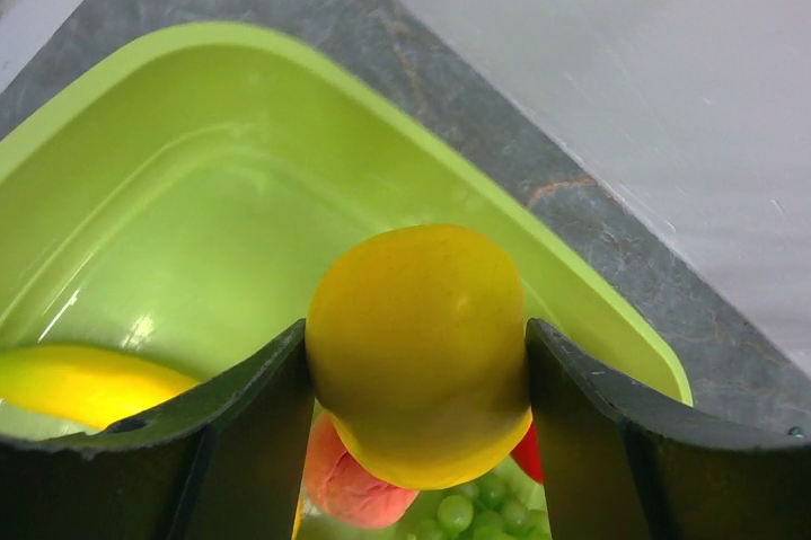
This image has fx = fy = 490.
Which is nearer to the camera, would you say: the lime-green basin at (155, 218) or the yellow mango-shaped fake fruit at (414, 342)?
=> the yellow mango-shaped fake fruit
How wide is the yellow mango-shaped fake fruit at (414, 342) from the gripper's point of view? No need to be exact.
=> ~6 centimetres
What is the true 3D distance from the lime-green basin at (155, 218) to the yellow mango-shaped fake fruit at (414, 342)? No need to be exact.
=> ~18 centimetres
